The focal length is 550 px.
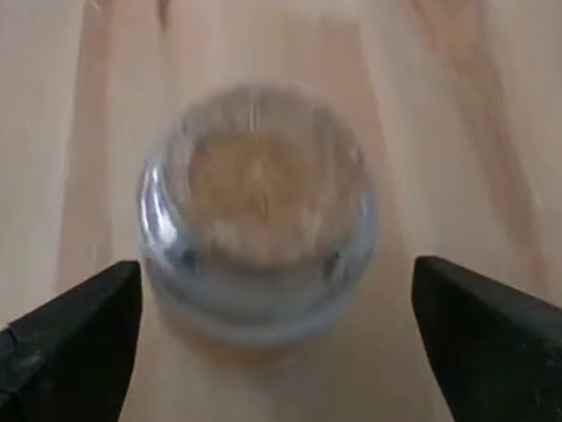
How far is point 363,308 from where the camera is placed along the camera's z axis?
13.5 cm

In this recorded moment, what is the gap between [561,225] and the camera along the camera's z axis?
153mm

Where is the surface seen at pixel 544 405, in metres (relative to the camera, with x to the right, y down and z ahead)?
(0.033, 0.025, 0.074)

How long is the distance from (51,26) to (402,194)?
116mm

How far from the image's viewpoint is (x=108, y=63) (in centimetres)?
15.7

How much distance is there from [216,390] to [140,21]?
0.11 metres

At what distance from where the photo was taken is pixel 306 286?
0.09 m

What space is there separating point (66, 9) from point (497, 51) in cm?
13.6

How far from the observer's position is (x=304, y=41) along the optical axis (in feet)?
0.56

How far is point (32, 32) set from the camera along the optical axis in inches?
6.21

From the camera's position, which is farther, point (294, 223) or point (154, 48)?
point (154, 48)

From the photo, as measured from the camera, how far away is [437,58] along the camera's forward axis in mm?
172

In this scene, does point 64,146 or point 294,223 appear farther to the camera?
point 64,146

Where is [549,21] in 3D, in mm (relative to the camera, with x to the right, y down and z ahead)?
(87, -62, 185)

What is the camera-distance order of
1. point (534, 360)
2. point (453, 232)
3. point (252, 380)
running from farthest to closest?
1. point (453, 232)
2. point (252, 380)
3. point (534, 360)

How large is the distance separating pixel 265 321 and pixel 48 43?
11.7 centimetres

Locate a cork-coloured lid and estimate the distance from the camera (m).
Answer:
(257, 210), 0.081 m

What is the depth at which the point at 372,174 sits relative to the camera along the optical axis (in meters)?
0.15
